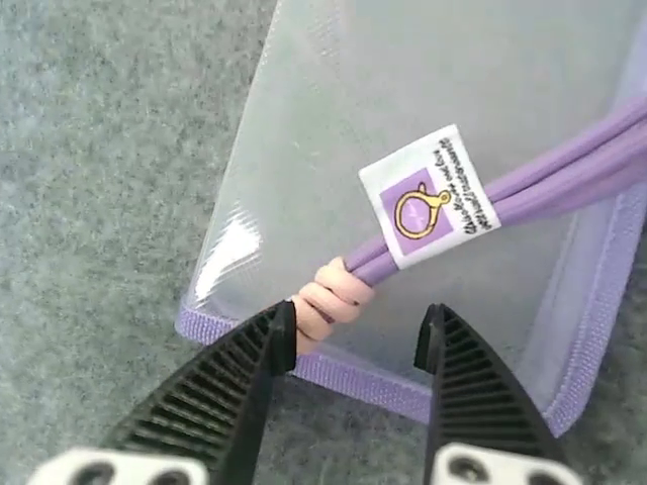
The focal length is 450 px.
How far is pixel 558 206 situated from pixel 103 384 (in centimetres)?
16.8

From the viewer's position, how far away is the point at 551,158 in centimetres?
11.5

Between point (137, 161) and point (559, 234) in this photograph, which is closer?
point (559, 234)

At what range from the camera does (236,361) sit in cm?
10.7

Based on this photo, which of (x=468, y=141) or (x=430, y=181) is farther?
(x=468, y=141)

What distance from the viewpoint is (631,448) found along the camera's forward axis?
0.455 ft

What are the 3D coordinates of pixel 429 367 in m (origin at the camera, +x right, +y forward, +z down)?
(0.024, 0.116, 0.031)

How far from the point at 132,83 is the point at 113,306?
90 mm

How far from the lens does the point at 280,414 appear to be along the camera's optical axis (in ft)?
0.525

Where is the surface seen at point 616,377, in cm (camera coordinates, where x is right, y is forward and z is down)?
(8.8, 14.2, 4.2)

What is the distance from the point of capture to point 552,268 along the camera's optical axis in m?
0.149

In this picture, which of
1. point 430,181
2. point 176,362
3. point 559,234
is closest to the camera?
point 430,181

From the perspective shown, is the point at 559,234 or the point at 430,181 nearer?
the point at 430,181

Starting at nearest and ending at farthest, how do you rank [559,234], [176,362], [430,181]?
[430,181]
[559,234]
[176,362]

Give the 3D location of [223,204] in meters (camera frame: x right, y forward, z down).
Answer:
(-0.042, 0.173, -0.015)

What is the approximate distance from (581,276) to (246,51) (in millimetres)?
146

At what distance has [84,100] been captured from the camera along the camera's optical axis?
0.191m

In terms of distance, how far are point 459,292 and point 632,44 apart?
101 millimetres

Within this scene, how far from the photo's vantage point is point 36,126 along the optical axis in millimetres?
194

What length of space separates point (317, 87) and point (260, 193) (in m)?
0.045

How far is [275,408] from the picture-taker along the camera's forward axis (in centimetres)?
16.1

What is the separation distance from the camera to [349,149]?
16.6cm

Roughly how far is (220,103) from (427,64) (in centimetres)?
7.9
